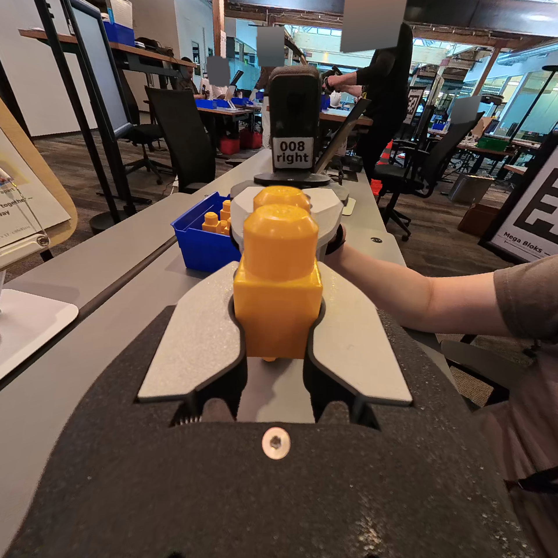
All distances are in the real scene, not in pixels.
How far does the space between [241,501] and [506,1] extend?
22.928ft

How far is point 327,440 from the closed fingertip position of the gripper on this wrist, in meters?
0.104

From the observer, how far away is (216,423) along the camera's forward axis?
5.3 centimetres

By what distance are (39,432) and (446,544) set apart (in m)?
0.369

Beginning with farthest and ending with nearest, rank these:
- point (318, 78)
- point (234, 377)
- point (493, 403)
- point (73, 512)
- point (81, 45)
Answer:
point (81, 45)
point (493, 403)
point (318, 78)
point (234, 377)
point (73, 512)

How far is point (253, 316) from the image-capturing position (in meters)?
0.089

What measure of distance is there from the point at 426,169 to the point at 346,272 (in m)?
2.356

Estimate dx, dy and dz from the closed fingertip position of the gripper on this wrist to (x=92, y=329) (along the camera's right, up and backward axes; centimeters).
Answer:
(-28.1, -8.4, -20.9)

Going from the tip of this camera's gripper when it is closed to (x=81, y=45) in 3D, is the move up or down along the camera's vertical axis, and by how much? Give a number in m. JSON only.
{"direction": "up", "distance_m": 0.588}

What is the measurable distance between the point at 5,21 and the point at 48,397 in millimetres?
5625

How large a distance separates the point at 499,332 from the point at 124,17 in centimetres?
268.1

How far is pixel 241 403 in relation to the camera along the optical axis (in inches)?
11.65

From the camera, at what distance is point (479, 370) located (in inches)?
19.88

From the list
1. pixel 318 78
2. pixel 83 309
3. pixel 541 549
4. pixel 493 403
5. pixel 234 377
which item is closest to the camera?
pixel 234 377

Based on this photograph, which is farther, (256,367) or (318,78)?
(256,367)

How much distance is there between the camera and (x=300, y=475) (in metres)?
0.045

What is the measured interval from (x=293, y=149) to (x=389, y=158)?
3.774 m

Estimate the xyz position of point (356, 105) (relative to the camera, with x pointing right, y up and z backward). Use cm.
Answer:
(24.0, 53.8, -72.7)

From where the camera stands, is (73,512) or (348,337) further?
(348,337)

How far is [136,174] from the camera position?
117.63 inches

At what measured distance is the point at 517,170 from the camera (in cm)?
236.5

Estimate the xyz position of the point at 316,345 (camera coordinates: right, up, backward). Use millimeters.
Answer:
(12, -22, -77)

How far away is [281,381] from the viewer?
1.067 ft

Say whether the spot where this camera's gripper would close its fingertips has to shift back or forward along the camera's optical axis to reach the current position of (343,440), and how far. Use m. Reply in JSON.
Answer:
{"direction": "back", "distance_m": 0.094}

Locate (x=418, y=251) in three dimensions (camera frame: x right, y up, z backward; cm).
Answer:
(133.1, 25.9, -222.7)

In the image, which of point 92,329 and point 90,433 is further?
point 92,329

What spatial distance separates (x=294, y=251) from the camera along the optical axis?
0.078 m
